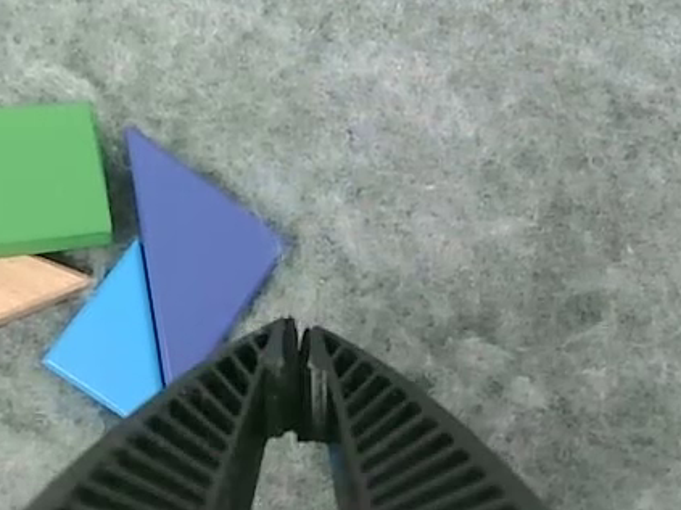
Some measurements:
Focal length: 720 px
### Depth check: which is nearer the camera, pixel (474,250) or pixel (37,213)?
Looking at pixel (474,250) and pixel (37,213), the camera sits closer to pixel (37,213).

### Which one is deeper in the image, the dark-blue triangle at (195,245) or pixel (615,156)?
Checking pixel (615,156) against the dark-blue triangle at (195,245), the farther from the camera turns out to be pixel (615,156).

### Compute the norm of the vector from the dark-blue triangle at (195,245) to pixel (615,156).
Going straight from the dark-blue triangle at (195,245) to pixel (615,156) covers 11.9 cm.

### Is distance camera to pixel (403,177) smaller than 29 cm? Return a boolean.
True

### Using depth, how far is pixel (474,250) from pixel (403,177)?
The direct distance between pixel (474,250) and pixel (403,177) works out to 2.7 cm.

